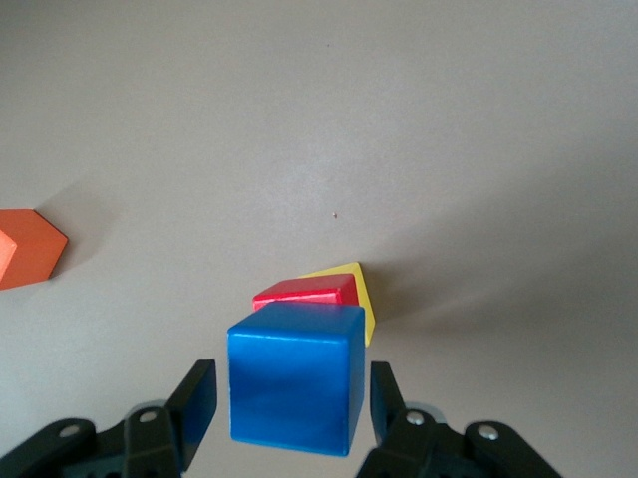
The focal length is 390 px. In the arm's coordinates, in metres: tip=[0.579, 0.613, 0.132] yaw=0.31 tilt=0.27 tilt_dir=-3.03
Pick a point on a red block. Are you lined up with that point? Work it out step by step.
Red block: at (326, 289)
Going straight down, the gripper lands at: (296, 380)
Gap right in the picture ≈ 0.004 m
Gap up in the picture ≈ 0.032 m
Picture right, in the arm's axes = (cos(yaw), sin(yaw)) = (cos(0.31), sin(0.31)) = (0.952, 0.305)
Picture up, in the arm's axes = (-sin(yaw), cos(yaw)) = (-0.305, 0.952)
Move = gap right * picture right + gap up * picture up = 0.004 * (0.952, 0.305) + 0.032 * (-0.305, 0.952) = (-0.006, 0.032) m
Target = tip + move = (0.579, 0.613) + (-0.006, 0.032) = (0.573, 0.645) m
Distance to move = sqrt((-0.006)^2 + 0.032^2) = 0.033 m
Lined up (within 0.02 m)? 0.033 >= 0.02, so no
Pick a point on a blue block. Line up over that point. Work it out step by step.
Blue block: at (295, 353)
Going straight down, the gripper lands at: (296, 380)
Gap right in the picture ≈ 0.006 m
Gap up in the picture ≈ 0.018 m
Picture right, in the arm's axes = (cos(yaw), sin(yaw)) = (cos(0.31), sin(0.31)) = (0.952, 0.305)
Picture up, in the arm's axes = (-sin(yaw), cos(yaw)) = (-0.305, 0.952)
Move = gap right * picture right + gap up * picture up = 0.006 * (0.952, 0.305) + 0.018 * (-0.305, 0.952) = (0.000, 0.019) m
Target = tip + move = (0.579, 0.613) + (0.000, 0.019) = (0.579, 0.632) m
Distance to move = sqrt(0.000^2 + 0.019^2) = 0.019 m
Lined up already (within 0.02 m)? 0.019 < 0.02, so yes
